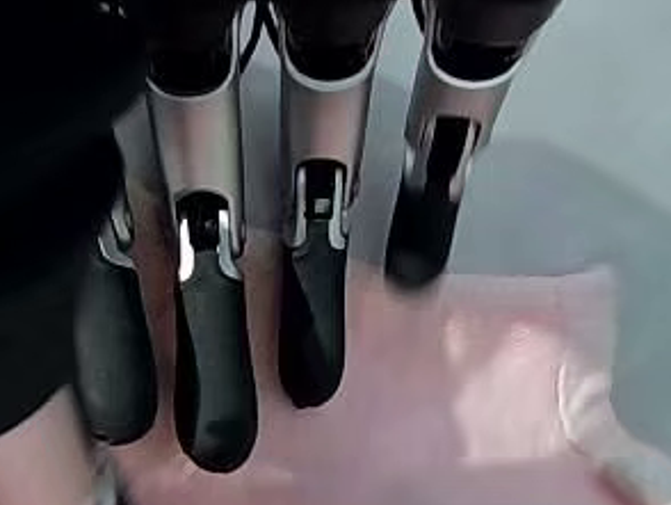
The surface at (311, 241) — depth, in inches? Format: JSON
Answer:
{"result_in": 5}
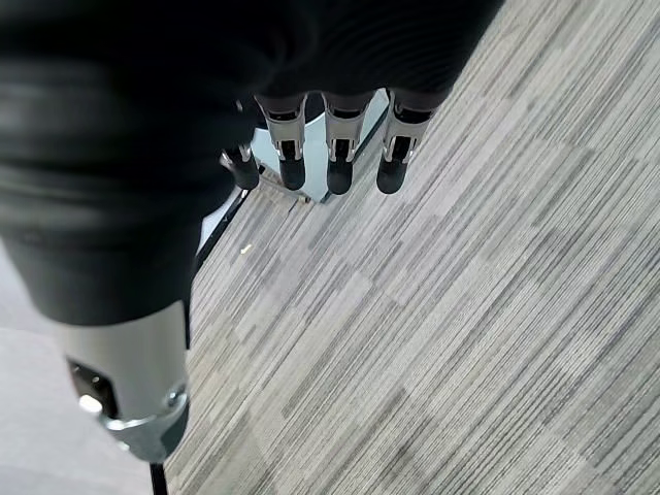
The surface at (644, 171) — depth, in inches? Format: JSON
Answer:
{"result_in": 21}
